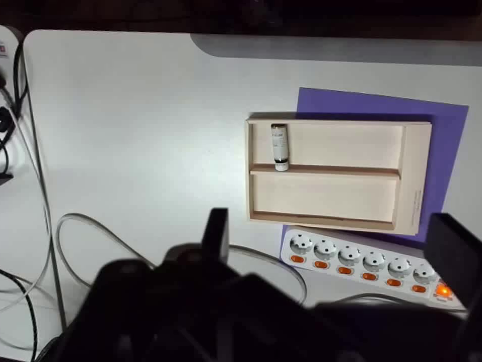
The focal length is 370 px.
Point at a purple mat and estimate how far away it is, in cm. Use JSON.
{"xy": [447, 145], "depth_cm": 58.5}
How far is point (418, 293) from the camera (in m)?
0.629
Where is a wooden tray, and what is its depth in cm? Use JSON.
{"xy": [324, 171], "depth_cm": 62.3}
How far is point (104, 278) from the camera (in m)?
0.103
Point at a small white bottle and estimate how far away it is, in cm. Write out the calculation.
Position in the image: (280, 146)
Opposite edges: (279, 124), (281, 171)
Span in pixels = √((281 - 279)² + (171 - 124)²) = 47 px
Physical span ≈ 8.0 cm
Depth = focal length × physical span / span in pixels = 370 × 8.0 / 47 = 63.0 cm
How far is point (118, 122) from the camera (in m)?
0.668
